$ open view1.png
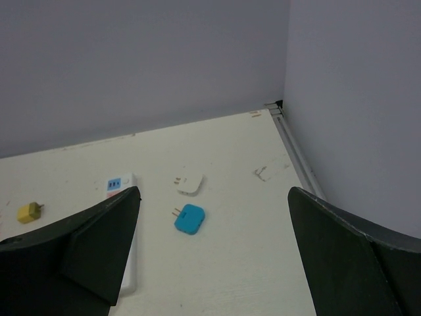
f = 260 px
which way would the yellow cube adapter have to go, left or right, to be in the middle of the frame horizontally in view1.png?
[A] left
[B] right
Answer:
[B] right
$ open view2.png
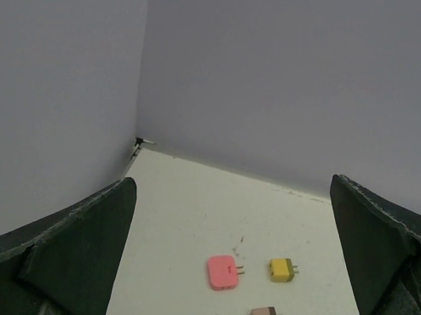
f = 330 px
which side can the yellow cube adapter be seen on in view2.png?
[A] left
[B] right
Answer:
[B] right
